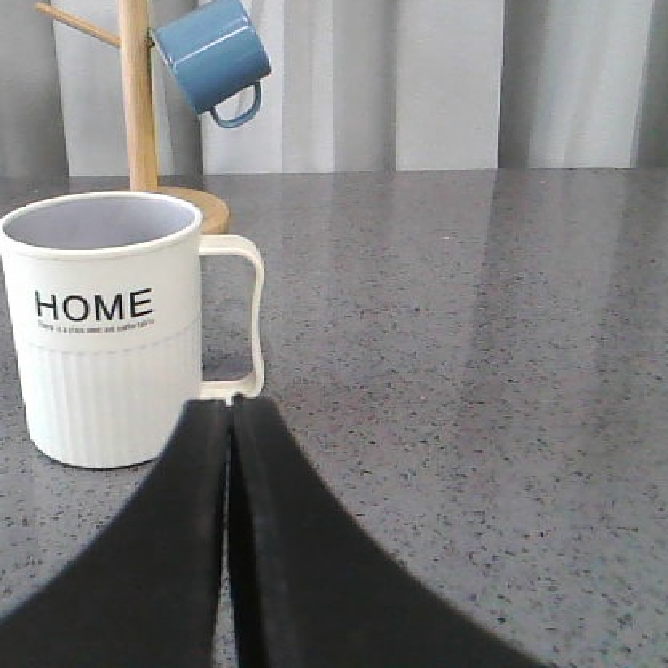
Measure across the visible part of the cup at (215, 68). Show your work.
Real size ≈ 6.5 cm
Edges: (180, 86), (261, 45)
Apparent size = √((261 − 180)² + (86 − 45)²) = 91 px
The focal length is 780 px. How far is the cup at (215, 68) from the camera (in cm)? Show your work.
Depth = focal length × real size ÷ apparent size = 780 × 6.5 ÷ 91 = 55.7 cm
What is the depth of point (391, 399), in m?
0.367
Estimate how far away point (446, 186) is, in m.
0.687
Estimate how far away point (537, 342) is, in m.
0.417
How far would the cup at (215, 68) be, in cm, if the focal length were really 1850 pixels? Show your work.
Depth = focal length × real size ÷ apparent size = 1850 × 6.5 ÷ 91 = 132.1 cm
